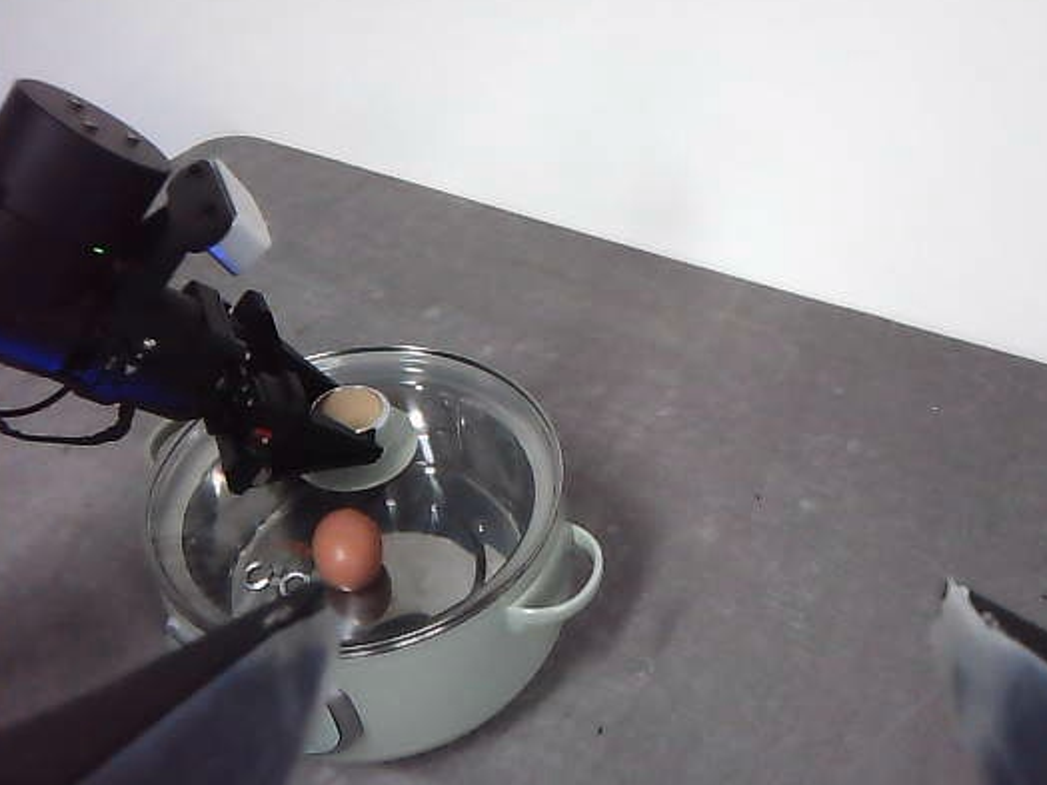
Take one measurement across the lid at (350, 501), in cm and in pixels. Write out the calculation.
Actual size ≈ 23.4 cm
Edge pixels: (148, 501), (558, 501)
Apparent size = 558 − 148 = 410 px
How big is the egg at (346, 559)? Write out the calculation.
Actual size ≈ 4.9 cm
Edge pixels: (346, 508), (346, 590)
Apparent size = 590 − 508 = 82 px
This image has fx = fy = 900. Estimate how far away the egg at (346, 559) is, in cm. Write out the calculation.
Depth = focal length × actual size ÷ apparent size = 900 × 4.9 ÷ 82 = 53.8 cm
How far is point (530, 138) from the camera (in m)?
0.924
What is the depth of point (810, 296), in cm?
92.1
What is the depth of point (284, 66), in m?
0.980
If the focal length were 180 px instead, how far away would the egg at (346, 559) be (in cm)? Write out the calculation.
Depth = focal length × actual size ÷ apparent size = 180 × 4.9 ÷ 82 = 10.8 cm
